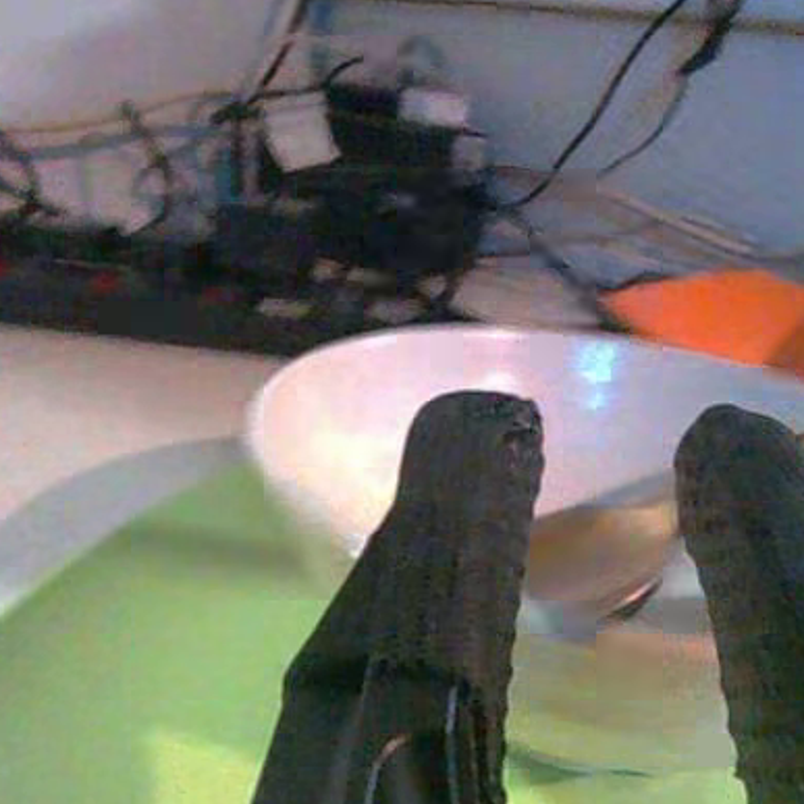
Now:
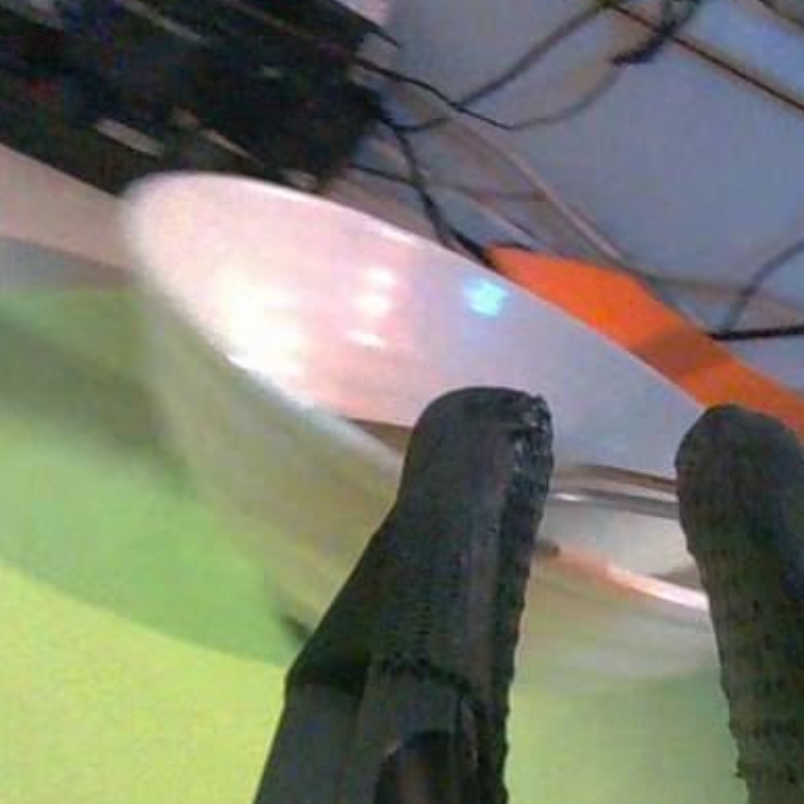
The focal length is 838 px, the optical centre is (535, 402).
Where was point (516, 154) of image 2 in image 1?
[623, 191]
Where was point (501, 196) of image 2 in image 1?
[622, 234]
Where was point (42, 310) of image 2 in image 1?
[251, 483]
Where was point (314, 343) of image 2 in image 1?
hidden
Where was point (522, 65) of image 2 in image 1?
[602, 108]
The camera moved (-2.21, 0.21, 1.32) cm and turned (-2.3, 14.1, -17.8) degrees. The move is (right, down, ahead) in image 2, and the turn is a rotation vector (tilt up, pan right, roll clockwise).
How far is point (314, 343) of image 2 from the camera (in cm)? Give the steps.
In image 1: hidden, so can't triangulate
Estimated depth ≈ 21.9 cm
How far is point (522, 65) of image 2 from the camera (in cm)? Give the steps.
In image 1: (602, 108)
Lens distortion: small
Without the rotation = (602, 108) rotated by (2.3, -14.1, 17.8) degrees = (491, 74)
Disparity in x = 491 - 522 = -31 px
Pixels from centre = 491 - 535 = -44 px
Depth = (focal length · move right - pixels from centre · move ahead) / disparity = (838 · (-2.21) - (-44) · 1.32) / (-31) = (-1851.98 - (-58.08)) / (-31) = -1793.9 / (-31) = 57.9 cm
